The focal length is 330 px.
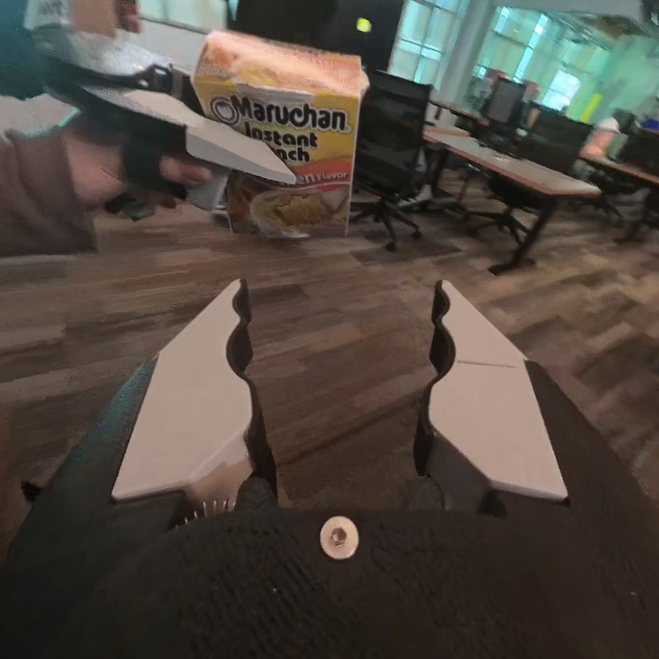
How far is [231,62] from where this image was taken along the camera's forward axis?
171 millimetres

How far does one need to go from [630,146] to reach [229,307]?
541.9 centimetres

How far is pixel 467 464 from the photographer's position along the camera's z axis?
65 mm

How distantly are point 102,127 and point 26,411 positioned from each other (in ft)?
3.903

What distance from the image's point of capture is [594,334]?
6.536ft

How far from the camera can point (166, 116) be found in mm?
178

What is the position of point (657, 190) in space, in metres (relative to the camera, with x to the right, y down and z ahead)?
(3.716, -1.587, 3.462)

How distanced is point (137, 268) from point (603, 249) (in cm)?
417.7

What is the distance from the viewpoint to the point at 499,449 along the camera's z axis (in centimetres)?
6.7

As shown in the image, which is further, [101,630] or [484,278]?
[484,278]

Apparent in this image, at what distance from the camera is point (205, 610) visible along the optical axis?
46mm

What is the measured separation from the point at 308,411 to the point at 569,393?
4.160 ft

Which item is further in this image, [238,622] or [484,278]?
[484,278]

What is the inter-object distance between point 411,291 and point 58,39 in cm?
188.7

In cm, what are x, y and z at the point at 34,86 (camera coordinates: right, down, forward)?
(-17.6, -14.7, 19.6)

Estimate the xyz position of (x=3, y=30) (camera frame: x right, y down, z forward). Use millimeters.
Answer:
(-175, -162, 175)

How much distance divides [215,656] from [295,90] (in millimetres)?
208

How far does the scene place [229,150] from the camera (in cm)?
18.5

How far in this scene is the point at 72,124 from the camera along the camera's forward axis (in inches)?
8.51

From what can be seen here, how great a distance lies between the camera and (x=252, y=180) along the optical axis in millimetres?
207
